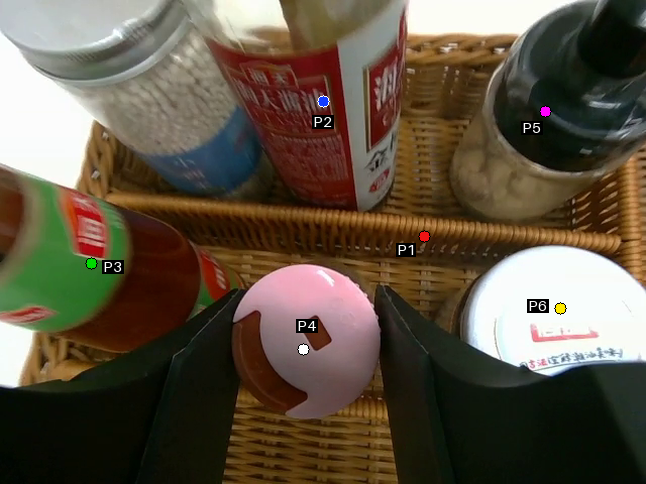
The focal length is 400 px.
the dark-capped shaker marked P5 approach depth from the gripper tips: 3.9 centimeters
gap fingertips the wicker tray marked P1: 7.2 centimeters
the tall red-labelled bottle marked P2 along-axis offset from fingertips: 2.5 centimeters
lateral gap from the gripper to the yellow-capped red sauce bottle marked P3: Left: 5.6 centimeters
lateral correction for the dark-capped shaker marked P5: Right: 8.0 centimeters
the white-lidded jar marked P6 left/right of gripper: Right
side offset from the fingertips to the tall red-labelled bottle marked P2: Right: 0.5 centimeters
